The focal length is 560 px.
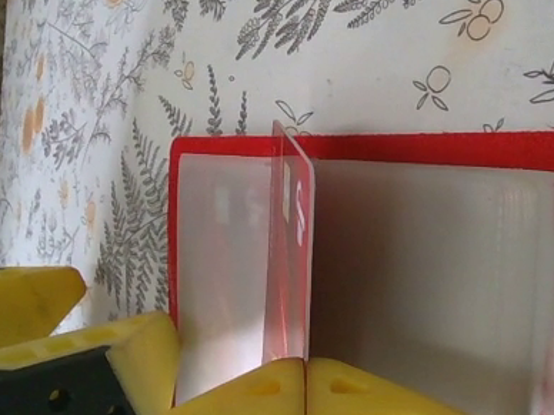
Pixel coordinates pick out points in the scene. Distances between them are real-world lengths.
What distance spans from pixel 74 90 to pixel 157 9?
12.7 centimetres

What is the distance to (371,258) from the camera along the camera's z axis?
115 mm

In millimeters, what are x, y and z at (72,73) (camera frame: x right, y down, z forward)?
(-128, -84, 350)

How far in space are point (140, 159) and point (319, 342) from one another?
146 mm

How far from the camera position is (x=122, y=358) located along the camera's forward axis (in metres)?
0.160

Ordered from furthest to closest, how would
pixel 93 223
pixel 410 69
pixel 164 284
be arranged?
pixel 93 223 → pixel 164 284 → pixel 410 69

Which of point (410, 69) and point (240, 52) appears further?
point (240, 52)

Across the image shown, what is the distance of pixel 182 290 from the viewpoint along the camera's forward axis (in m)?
0.192

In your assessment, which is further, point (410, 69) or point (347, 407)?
point (410, 69)

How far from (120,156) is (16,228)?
0.251 meters

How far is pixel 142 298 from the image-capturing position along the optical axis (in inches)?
9.31

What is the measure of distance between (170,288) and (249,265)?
0.177 ft

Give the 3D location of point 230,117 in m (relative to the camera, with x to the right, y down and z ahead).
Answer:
(-0.015, -0.029, 0.182)

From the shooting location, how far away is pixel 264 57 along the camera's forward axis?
16.6 cm

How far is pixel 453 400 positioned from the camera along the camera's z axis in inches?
3.84

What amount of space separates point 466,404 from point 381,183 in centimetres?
4.4

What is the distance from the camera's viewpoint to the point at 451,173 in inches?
3.86

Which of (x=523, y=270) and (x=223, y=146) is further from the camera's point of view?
(x=223, y=146)

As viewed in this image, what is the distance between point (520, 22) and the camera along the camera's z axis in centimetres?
9.6

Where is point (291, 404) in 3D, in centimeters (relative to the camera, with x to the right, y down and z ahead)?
(0.2, 2.6, 7.6)

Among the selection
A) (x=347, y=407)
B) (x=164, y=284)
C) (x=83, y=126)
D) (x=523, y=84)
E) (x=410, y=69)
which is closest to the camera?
(x=347, y=407)

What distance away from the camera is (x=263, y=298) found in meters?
0.152

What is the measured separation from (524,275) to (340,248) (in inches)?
1.76
